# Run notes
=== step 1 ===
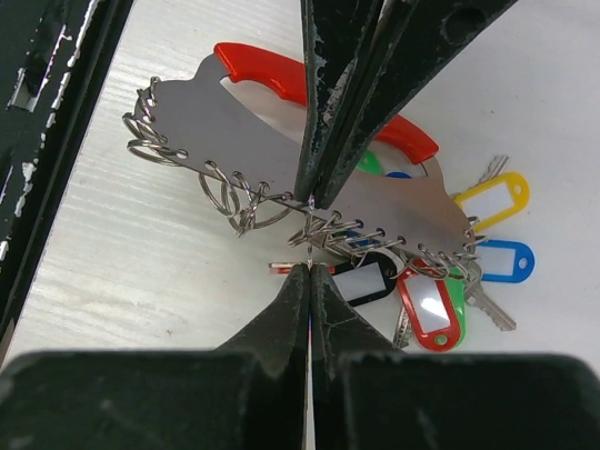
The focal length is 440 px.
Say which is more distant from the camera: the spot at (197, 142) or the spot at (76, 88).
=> spot at (76, 88)
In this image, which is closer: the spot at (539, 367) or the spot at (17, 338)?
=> spot at (539, 367)
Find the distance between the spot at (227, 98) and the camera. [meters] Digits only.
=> 0.172
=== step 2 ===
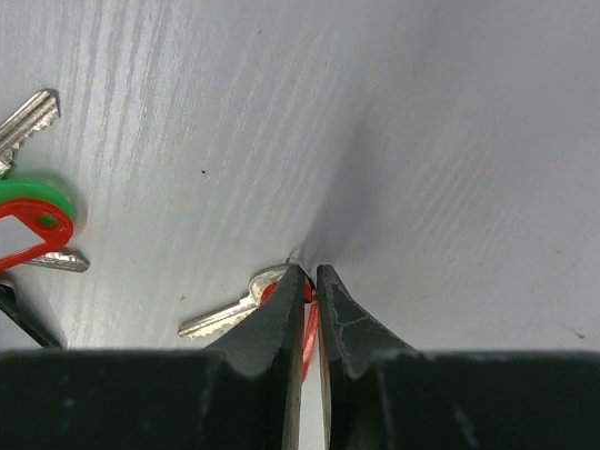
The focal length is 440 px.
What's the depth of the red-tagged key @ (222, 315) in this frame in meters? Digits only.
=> 0.162
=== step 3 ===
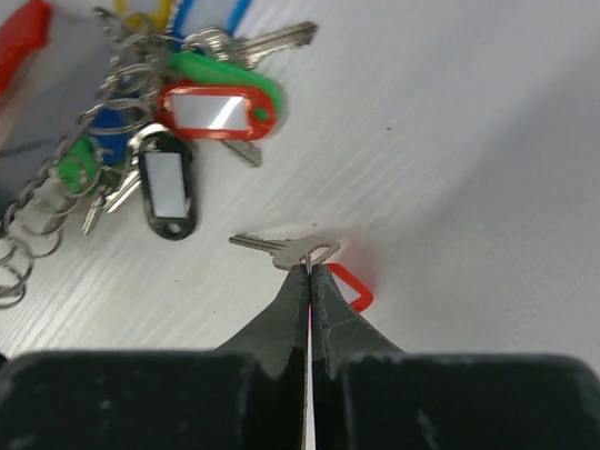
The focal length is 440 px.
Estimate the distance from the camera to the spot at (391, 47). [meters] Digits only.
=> 0.160
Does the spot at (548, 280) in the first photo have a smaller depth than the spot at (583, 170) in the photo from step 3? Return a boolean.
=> False
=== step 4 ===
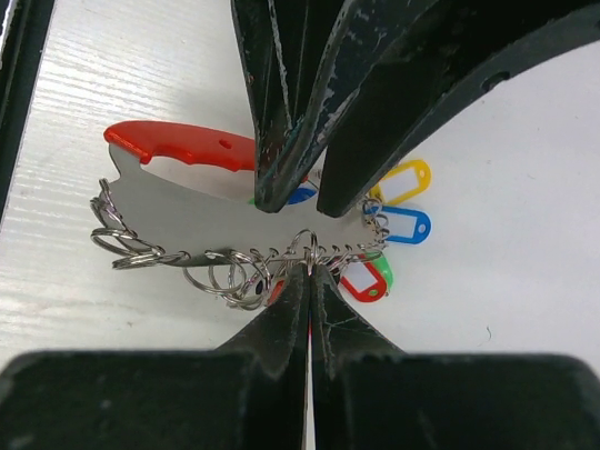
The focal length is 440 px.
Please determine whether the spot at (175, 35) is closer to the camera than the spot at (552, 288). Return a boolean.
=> True
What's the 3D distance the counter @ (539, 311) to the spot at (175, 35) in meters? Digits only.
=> 0.317
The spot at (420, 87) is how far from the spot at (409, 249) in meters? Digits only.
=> 0.167
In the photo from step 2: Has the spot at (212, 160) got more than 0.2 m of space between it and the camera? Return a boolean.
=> False
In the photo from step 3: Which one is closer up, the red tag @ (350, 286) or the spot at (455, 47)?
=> spot at (455, 47)
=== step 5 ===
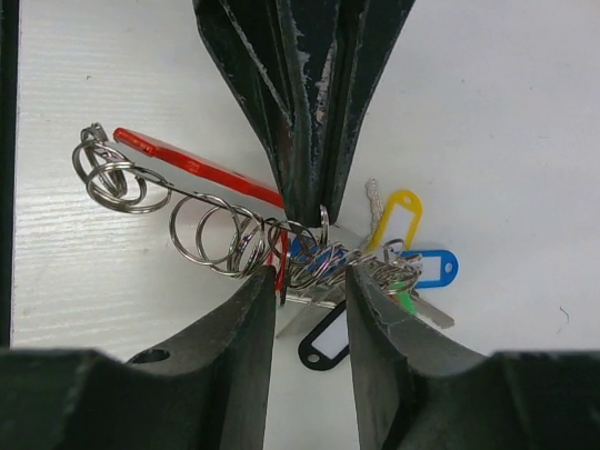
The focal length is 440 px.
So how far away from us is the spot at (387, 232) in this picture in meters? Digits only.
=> 0.250
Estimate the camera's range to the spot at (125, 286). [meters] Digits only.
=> 0.212
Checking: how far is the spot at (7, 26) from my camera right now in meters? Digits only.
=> 0.230
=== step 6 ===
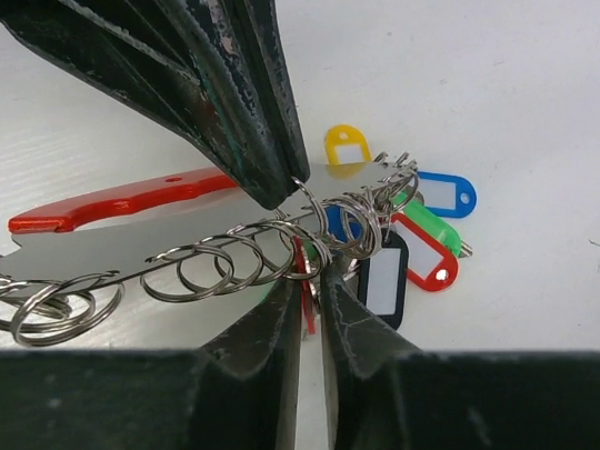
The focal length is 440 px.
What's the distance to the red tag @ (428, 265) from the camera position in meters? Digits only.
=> 0.204
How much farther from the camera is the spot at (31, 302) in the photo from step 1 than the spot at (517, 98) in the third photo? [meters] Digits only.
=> 0.042
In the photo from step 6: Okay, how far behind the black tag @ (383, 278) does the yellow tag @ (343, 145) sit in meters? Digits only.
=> 0.036
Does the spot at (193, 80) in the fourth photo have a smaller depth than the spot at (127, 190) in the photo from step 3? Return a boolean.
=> False
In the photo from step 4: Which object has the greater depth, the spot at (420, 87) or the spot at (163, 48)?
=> spot at (163, 48)
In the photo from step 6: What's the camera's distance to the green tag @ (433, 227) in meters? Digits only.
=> 0.208
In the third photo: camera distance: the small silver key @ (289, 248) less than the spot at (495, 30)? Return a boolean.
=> False
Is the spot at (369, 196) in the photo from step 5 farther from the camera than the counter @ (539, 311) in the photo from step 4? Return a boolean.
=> False
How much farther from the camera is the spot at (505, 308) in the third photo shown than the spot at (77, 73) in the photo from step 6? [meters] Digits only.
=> 0.071
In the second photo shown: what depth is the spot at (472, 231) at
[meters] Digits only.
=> 0.149
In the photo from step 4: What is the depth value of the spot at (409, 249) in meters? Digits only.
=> 0.284
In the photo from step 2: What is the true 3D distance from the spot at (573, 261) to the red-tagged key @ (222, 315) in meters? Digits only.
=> 0.131
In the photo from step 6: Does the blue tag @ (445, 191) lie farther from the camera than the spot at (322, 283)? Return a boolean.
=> True
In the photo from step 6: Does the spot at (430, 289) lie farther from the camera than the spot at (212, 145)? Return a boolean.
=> True
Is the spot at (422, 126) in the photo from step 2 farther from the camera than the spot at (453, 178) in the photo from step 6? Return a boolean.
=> False
